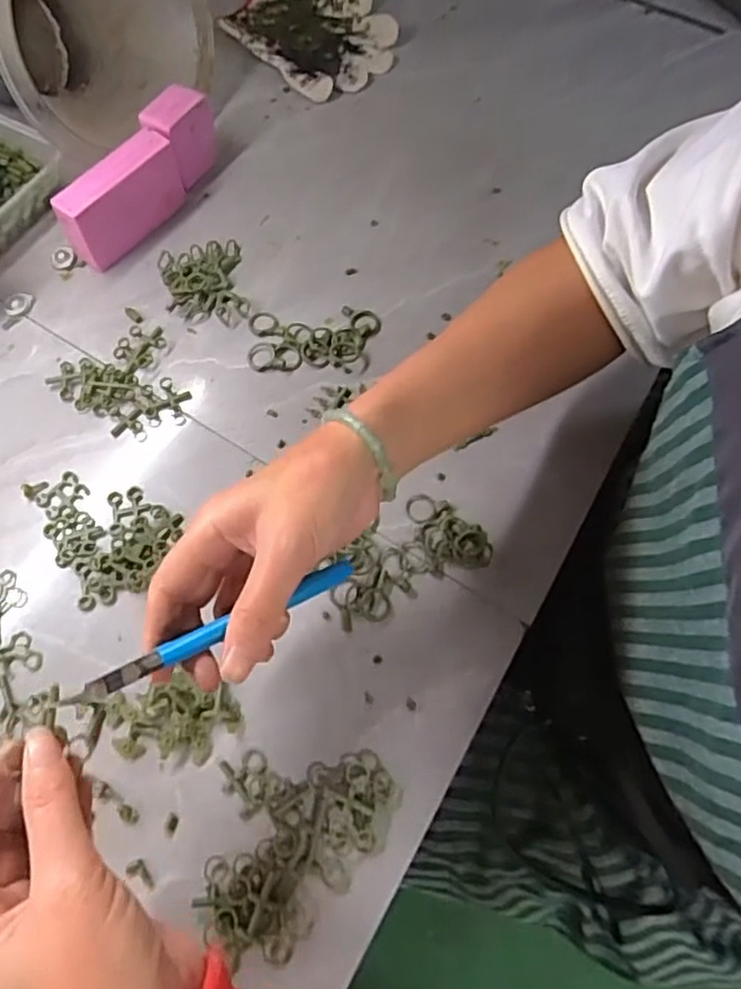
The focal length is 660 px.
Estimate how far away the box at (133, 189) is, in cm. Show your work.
Edges: (71, 246), (212, 109)
True size ≈ 16.9 cm
Size in the image = √((212 − 71)² + (246 − 109)²) = 197 px
Depth = focal length × true size / size in the image = 660 × 16.9 / 197 = 56.6 cm
